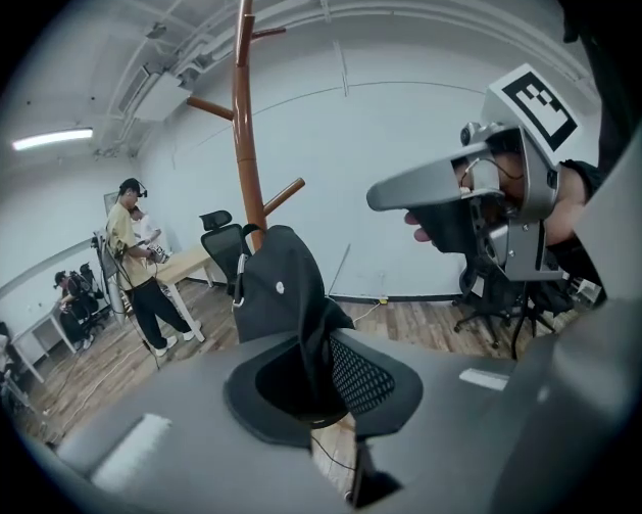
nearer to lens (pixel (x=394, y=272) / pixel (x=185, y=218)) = Pixel (x=394, y=272)
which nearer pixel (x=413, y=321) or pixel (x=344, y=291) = Pixel (x=413, y=321)
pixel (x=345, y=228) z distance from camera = 4.7 feet
